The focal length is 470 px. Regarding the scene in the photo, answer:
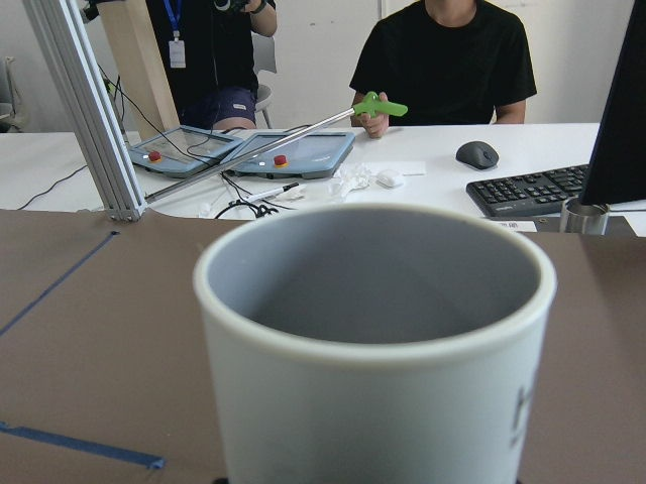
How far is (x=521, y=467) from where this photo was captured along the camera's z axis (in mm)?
364

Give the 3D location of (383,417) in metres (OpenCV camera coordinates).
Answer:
(0.011, 0.032, 0.084)

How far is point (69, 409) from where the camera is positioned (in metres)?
0.464

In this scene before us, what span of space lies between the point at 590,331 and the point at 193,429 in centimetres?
40.1

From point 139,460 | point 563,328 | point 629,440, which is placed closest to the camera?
point 629,440

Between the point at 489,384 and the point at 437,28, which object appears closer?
the point at 489,384

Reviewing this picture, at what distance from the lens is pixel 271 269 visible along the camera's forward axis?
0.138 metres

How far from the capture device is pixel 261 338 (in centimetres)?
8.7

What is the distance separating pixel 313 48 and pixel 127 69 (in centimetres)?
132.1

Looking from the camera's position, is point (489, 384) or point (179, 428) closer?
point (489, 384)

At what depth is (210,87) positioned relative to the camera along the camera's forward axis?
1.627 meters

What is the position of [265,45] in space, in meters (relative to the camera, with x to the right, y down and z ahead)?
(-0.228, -0.762, 1.825)

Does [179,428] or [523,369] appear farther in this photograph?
[179,428]

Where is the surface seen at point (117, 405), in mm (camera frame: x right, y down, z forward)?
(-204, 164, 461)

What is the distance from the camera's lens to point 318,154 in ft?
3.683

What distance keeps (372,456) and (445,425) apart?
0.049 feet

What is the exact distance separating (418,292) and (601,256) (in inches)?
20.46

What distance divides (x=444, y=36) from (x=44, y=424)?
1321 mm

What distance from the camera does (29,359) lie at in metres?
0.532

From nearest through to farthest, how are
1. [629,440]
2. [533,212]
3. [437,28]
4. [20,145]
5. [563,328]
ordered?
[629,440], [563,328], [533,212], [437,28], [20,145]

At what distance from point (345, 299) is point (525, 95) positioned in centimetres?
140.4

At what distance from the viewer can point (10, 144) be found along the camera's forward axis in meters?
1.611

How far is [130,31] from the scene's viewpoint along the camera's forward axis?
128.0 centimetres
